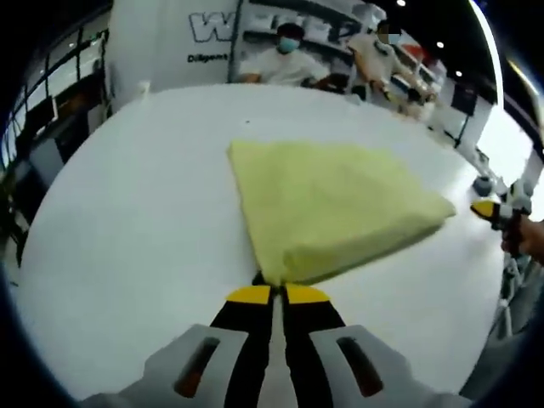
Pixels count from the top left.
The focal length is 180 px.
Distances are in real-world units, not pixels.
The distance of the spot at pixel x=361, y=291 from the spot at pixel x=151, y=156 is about 13.1 inches.
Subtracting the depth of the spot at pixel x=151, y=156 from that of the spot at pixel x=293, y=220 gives -2.7 inches.
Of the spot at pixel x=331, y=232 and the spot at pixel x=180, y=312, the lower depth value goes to the spot at pixel x=180, y=312.
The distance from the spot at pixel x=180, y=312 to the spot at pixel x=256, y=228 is 3.9 inches.
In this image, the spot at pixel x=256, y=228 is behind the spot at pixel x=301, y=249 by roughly 0.9 inches.
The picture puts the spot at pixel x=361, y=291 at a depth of 5.3 inches.
